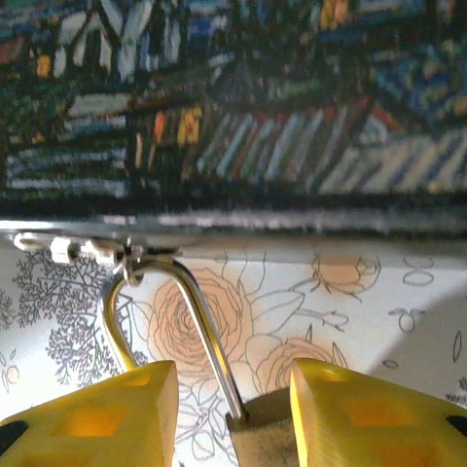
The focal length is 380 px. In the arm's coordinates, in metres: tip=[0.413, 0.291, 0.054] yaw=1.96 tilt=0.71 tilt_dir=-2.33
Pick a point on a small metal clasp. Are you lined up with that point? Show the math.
Small metal clasp: pixel (101, 251)
Spot straight below the gripper: (270, 359)
Offset right in the image ≈ -0.015 m
Offset up in the image ≈ 0.028 m
Image right, in the arm's axes = (cos(yaw), sin(yaw)) = (cos(1.96), sin(1.96)) = (-0.379, 0.925)
Image up, in the arm's axes = (-sin(yaw), cos(yaw)) = (-0.925, -0.379)
Move = offset right × image right + offset up × image up = -0.015 × (-0.379, 0.925) + 0.028 × (-0.925, -0.379) = (-0.020, -0.024) m
Target = tip + move = (0.413, 0.291) + (-0.020, -0.024) = (0.393, 0.267) m
Distance to move = √((-0.020)² + (-0.024)²) = 0.031 m
Lined up (within 0.02 m)? 0.031 ≥ 0.02, so no
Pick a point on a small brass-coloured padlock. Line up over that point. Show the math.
Small brass-coloured padlock: pixel (263, 428)
Spot straight below the gripper: (270, 359)
Offset right in the image ≈ 0.004 m
Offset up in the image ≈ -0.015 m
Image right, in the arm's axes = (cos(yaw), sin(yaw)) = (cos(1.96), sin(1.96)) = (-0.379, 0.925)
Image up, in the arm's axes = (-sin(yaw), cos(yaw)) = (-0.925, -0.379)
Move = offset right × image right + offset up × image up = 0.004 × (-0.379, 0.925) + (-0.015) × (-0.925, -0.379) = (0.012, 0.009) m
Target = tip + move = (0.413, 0.291) + (0.012, 0.009) = (0.425, 0.300) m
Distance to move = √(0.012² + 0.009²) = 0.015 m
Lined up already (within 0.02 m)? 0.015 < 0.02, so yes
